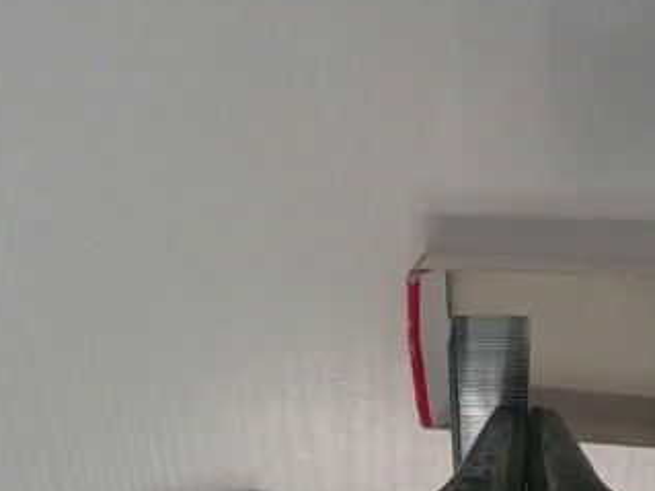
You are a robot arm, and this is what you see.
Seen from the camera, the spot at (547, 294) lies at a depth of 18.0 centimetres.
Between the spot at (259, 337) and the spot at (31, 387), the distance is 6.9 centimetres.
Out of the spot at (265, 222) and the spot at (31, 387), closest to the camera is the spot at (265, 222).
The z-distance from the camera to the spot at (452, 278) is 18.6 centimetres.
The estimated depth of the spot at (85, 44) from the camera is 20.4 centimetres.
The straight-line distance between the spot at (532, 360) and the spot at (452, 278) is 2.5 centimetres.
